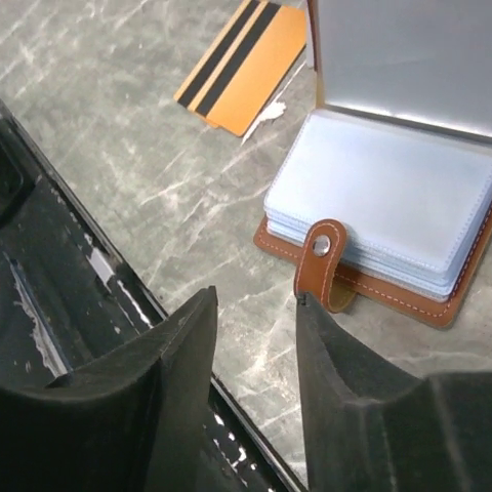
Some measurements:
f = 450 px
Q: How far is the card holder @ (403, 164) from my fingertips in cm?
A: Roughly 9.4 centimetres
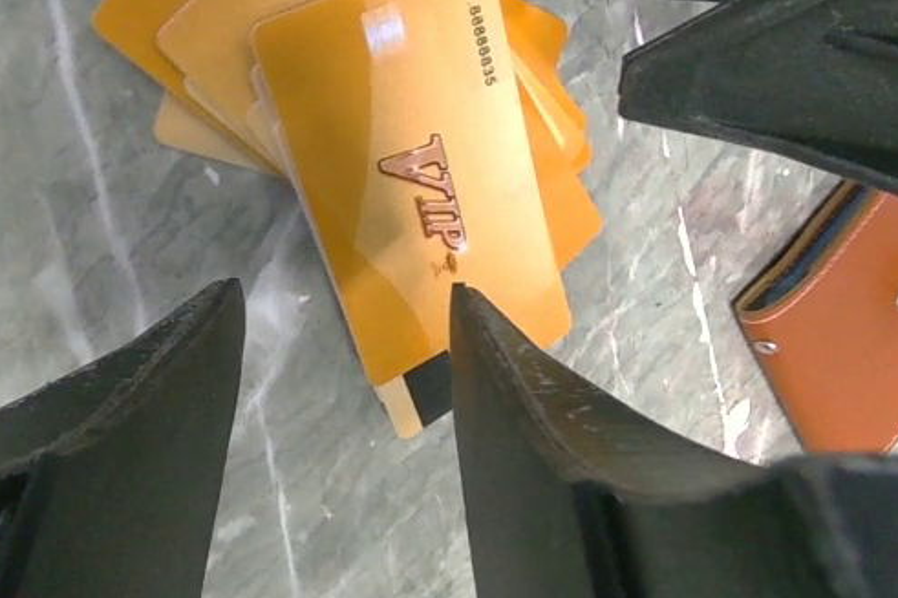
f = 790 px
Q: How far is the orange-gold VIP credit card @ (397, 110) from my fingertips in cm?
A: Roughly 4.1 centimetres
